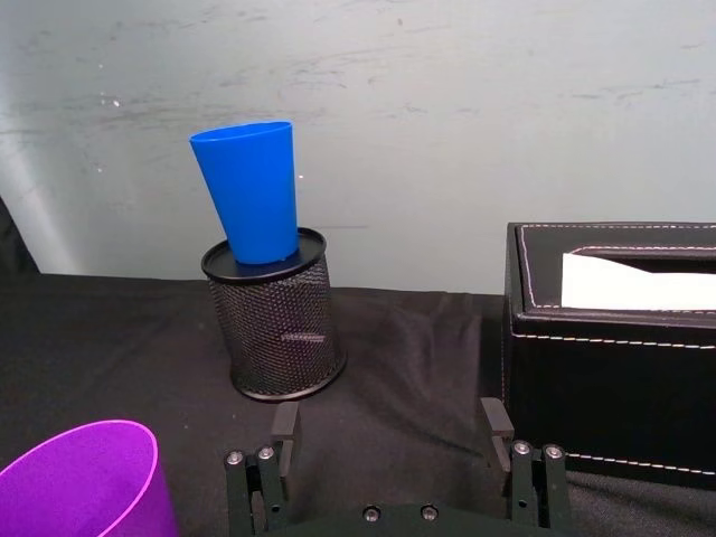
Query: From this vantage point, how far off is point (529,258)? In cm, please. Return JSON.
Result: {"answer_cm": 25.1}
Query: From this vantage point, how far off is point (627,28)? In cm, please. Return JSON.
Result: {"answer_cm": 53.4}
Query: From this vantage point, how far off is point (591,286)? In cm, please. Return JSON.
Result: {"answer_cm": 21.8}
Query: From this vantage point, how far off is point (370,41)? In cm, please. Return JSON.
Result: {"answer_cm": 61.2}
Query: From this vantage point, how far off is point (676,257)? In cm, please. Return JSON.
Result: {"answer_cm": 24.0}
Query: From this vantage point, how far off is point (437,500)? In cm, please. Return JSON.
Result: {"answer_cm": 22.3}
